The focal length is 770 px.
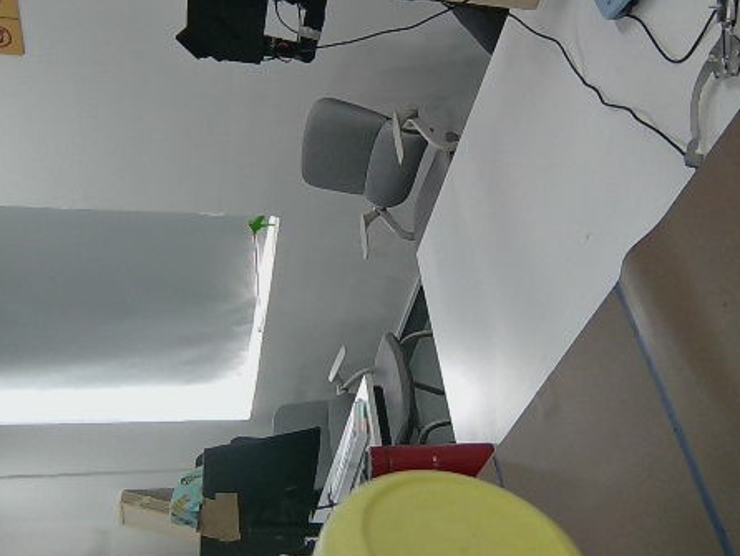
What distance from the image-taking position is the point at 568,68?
111.5cm

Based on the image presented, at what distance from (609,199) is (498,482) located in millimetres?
422

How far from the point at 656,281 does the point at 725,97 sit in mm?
221

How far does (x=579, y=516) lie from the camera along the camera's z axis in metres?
0.867

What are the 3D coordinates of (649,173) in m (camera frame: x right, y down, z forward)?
(0.338, -0.126, 0.913)

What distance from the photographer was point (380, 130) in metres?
2.632

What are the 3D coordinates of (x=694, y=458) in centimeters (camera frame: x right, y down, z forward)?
(28.5, 15.9, 67.3)

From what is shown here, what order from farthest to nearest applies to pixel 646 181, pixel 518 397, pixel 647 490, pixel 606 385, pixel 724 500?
1. pixel 518 397
2. pixel 646 181
3. pixel 606 385
4. pixel 647 490
5. pixel 724 500

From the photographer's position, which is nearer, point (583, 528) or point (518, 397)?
point (583, 528)

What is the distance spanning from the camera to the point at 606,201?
1009 mm

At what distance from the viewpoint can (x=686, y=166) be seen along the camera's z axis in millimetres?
846

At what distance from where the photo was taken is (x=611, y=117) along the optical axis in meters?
0.997

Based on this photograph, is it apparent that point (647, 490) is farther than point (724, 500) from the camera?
Yes

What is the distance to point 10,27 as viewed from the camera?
2536 millimetres

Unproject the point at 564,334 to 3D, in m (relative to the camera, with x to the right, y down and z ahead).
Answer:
(0.285, 0.082, 1.118)

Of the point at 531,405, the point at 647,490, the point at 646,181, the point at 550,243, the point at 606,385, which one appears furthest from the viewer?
the point at 550,243

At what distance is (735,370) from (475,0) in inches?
30.66

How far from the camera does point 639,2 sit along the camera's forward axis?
0.938 m

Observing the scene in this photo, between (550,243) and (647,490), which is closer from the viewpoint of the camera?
(647,490)

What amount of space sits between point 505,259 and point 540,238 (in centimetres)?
13.5

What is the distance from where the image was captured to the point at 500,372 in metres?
1.342

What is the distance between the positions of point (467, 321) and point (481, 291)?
9.6 centimetres

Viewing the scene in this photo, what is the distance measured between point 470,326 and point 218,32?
704mm
